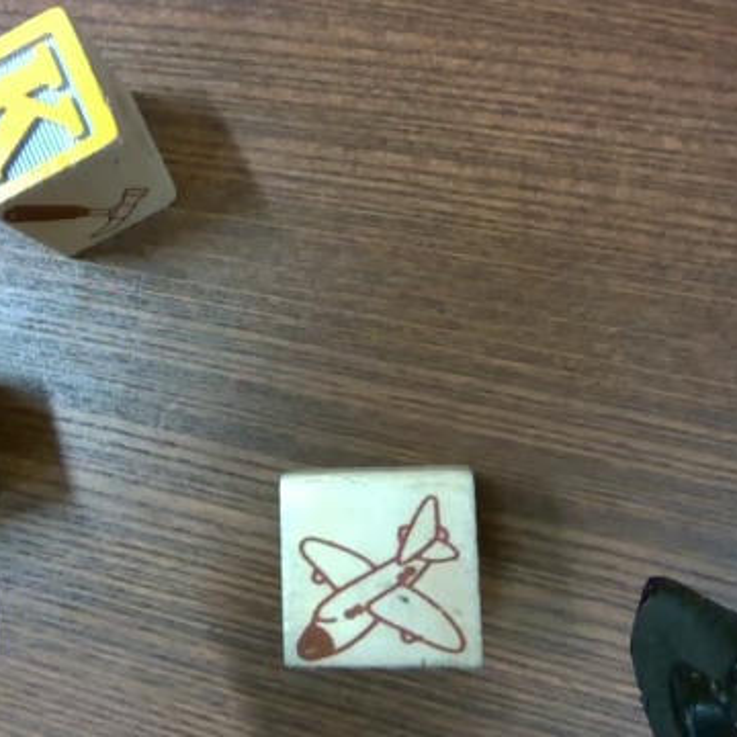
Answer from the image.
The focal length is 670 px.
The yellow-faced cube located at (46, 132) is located 9.2 cm from the end effector's fingertips.
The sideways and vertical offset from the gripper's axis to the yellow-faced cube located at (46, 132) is 4.8 cm left and 6.0 cm up.
